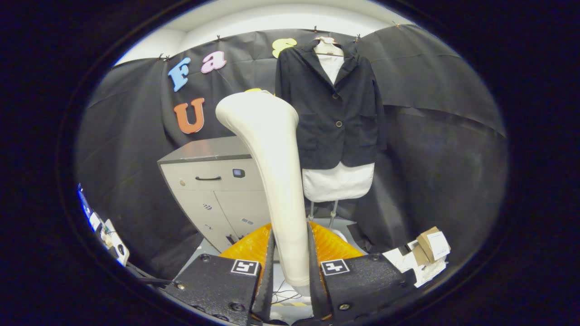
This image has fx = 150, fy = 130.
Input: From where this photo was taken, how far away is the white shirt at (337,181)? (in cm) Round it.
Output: 60cm
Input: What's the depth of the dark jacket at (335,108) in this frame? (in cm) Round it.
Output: 51cm
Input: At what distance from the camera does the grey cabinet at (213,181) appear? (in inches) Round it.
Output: 19in
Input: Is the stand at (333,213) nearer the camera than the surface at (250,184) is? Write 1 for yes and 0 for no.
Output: 0
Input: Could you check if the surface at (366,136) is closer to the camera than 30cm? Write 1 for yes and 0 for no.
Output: 0
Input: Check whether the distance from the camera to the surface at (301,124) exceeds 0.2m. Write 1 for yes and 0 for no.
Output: 1
